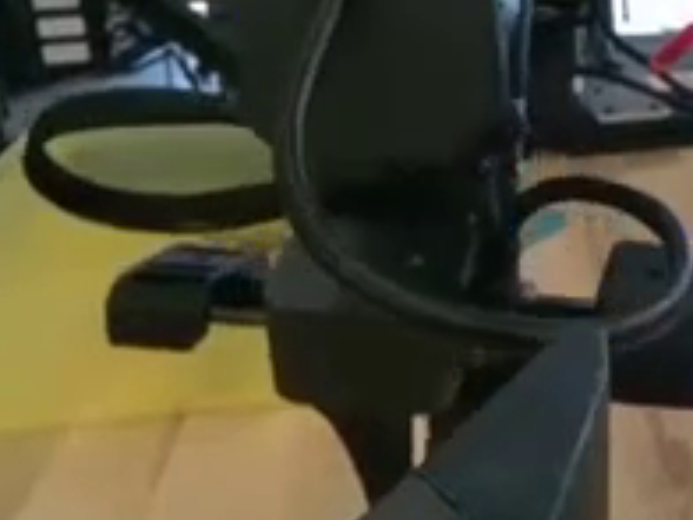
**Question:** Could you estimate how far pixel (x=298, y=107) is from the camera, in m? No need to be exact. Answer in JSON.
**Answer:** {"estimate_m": 0.26}

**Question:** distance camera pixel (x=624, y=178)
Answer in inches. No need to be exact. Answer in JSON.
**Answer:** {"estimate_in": 27}

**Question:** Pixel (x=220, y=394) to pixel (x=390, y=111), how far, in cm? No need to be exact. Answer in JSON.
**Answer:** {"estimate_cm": 26}

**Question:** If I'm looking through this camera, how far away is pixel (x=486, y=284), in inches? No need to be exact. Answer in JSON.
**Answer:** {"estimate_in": 11}

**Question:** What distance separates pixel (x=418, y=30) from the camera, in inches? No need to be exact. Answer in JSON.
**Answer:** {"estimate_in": 10}

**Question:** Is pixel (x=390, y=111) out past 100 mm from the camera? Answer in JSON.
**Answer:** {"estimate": true}

